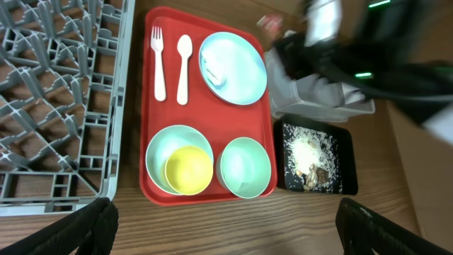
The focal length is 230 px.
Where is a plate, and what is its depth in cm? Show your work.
Pixel: (230, 60)
Edge pixels: (204, 40), (260, 97)
Span in the image = sqrt((260 - 204)**2 + (97 - 40)**2) = 80 px
Real span ~ 18.5 cm
Distance from the camera = focal length * real span / span in the image = 230 * 18.5 / 80 = 53.2 cm
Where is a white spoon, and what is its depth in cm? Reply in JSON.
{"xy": [185, 43], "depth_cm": 49.4}
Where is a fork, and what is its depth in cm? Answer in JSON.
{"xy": [156, 34], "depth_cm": 46.9}
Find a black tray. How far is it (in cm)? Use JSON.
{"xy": [343, 186], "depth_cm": 63.2}
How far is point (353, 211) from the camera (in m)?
0.083
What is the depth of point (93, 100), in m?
0.386
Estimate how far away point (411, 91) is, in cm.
25.3
